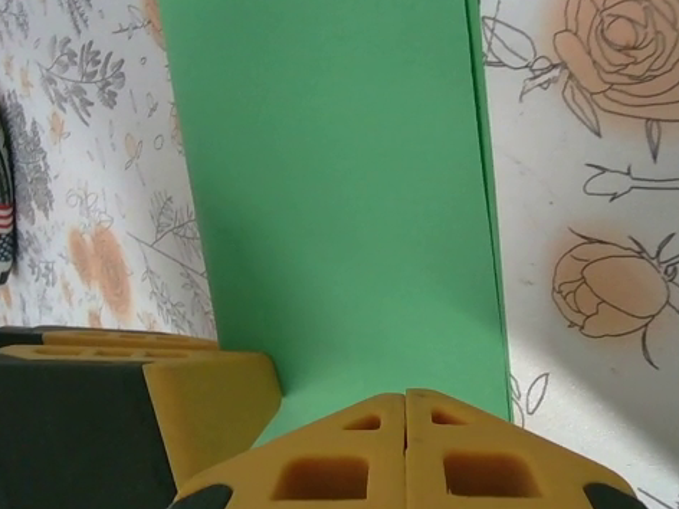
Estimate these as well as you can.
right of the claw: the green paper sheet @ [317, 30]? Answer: No.
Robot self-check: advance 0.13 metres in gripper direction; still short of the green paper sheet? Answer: No.
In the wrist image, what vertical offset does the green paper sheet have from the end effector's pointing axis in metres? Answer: Move 0.054 metres up.
